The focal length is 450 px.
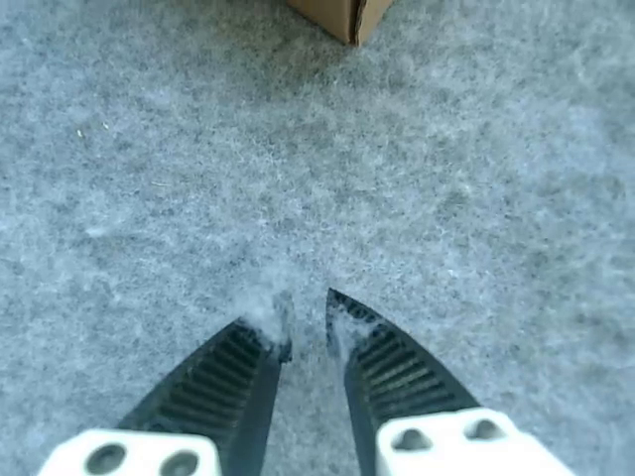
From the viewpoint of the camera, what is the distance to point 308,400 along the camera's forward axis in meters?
0.128

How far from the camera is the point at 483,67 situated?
0.129 m

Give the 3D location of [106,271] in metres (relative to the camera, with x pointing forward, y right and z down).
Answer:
(0.135, -0.063, 0.010)

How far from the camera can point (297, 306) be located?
5.11 inches

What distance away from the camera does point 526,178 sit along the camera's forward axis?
0.127 meters

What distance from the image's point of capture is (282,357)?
117 mm

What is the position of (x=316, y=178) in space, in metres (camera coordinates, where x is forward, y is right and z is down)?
(0.131, 0.000, -0.017)

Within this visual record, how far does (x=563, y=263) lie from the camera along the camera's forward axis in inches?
4.90

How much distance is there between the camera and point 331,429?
0.418 ft

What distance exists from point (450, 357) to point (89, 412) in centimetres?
10.7

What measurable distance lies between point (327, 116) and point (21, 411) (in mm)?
128

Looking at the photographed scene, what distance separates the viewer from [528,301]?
125mm

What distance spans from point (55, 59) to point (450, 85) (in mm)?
121

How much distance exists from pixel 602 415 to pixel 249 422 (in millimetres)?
97

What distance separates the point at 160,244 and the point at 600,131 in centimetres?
13.0

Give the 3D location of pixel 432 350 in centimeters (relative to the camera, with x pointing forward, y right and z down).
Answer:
(12.7, 3.3, 3.2)

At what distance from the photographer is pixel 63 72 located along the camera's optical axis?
13.9 centimetres

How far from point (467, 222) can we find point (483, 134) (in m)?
0.026
